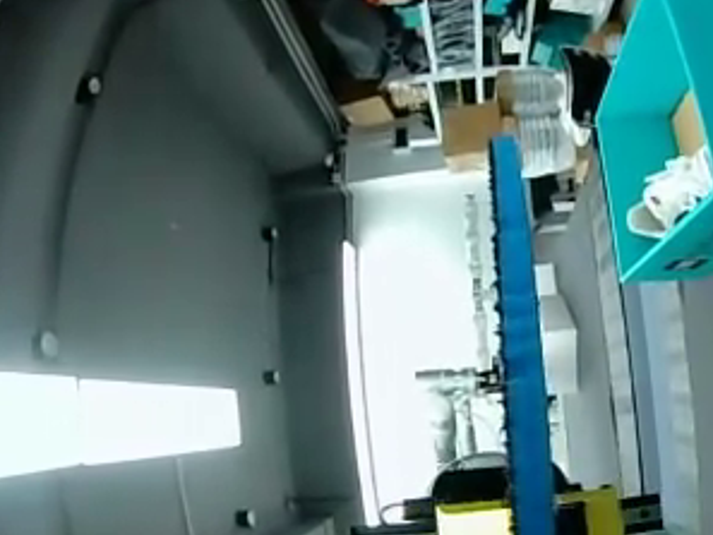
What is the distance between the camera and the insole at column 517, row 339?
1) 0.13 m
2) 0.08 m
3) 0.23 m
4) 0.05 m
2
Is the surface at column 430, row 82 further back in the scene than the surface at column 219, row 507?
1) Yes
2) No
1
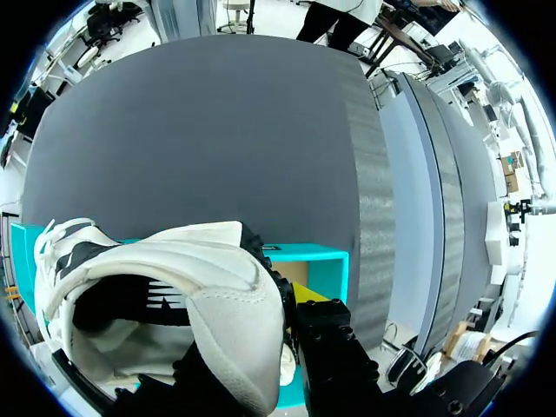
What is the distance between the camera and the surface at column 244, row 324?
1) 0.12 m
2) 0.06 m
2
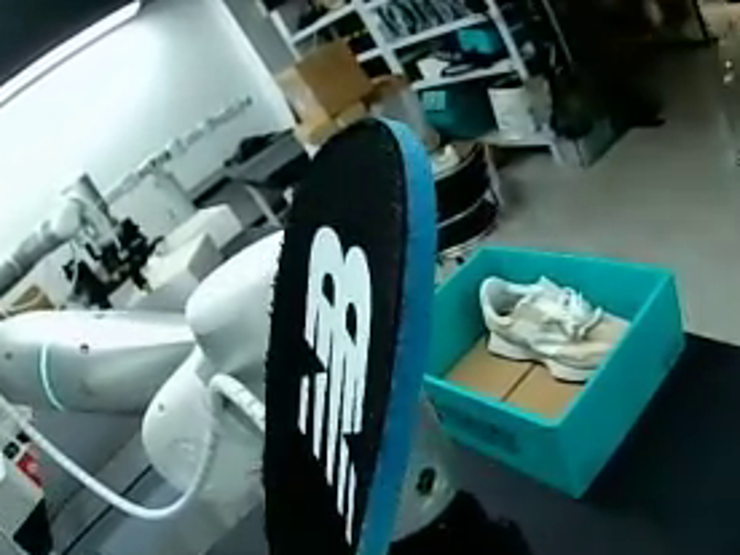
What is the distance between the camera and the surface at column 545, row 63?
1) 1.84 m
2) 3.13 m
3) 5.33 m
2
